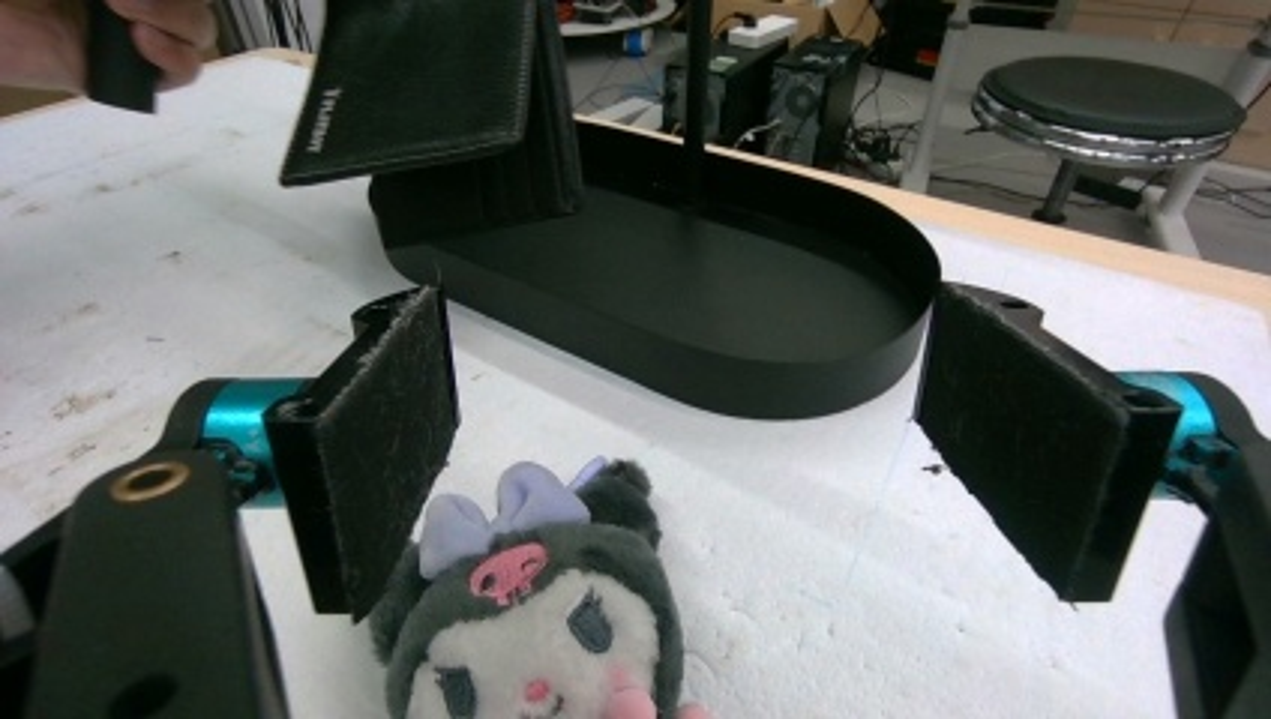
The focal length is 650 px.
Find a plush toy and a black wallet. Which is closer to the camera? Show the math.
Plush toy: at (526, 621), depth ≈ 13.6 cm
Black wallet: at (436, 112), depth ≈ 23.9 cm
Compare the depths: 13.6 < 23.9
Answer: plush toy
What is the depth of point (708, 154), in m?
0.364
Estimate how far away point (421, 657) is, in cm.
13.7
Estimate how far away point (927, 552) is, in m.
0.208
